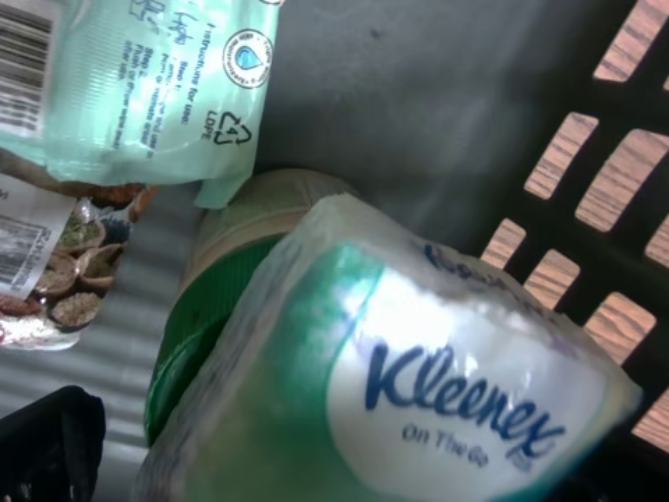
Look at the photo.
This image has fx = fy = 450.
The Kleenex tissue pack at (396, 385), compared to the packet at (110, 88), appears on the right side in the image.
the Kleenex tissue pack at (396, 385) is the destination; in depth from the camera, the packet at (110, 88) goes closer
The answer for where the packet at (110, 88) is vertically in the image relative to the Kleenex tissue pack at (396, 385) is up.
